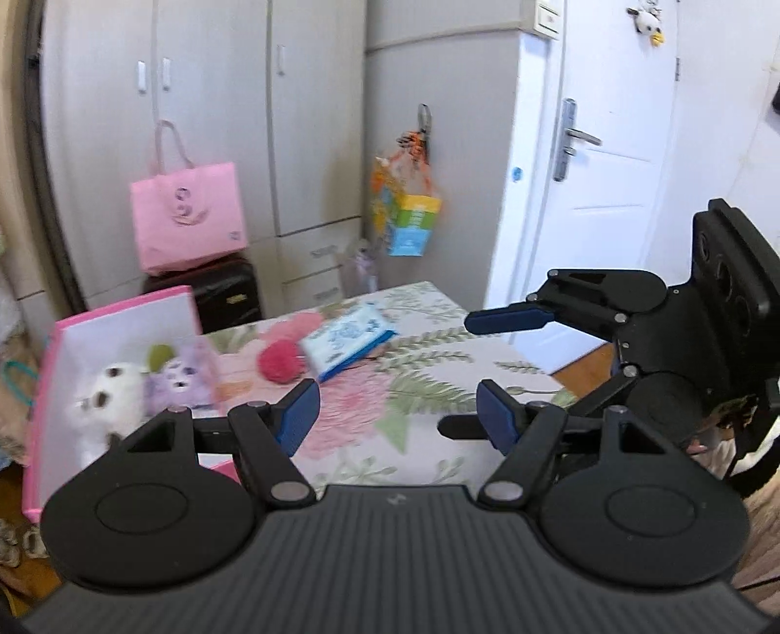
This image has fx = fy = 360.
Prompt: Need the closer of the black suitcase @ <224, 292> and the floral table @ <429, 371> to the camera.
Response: Between the black suitcase @ <224, 292> and the floral table @ <429, 371>, the one that comes first in depth is the floral table.

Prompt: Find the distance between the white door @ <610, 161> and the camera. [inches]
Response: The estimated depth of the white door @ <610, 161> from the camera is 36 in.

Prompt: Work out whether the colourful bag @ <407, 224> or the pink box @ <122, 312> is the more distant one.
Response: Out of the colourful bag @ <407, 224> and the pink box @ <122, 312>, the one further from the camera is the colourful bag.

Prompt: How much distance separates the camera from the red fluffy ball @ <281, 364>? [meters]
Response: The estimated depth of the red fluffy ball @ <281, 364> from the camera is 0.43 m.

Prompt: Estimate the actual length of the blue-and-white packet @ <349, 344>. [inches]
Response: In real life, the blue-and-white packet @ <349, 344> is about 5 in long.

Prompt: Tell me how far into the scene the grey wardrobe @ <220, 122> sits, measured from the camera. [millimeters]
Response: The camera is separated from the grey wardrobe @ <220, 122> by 883 mm.

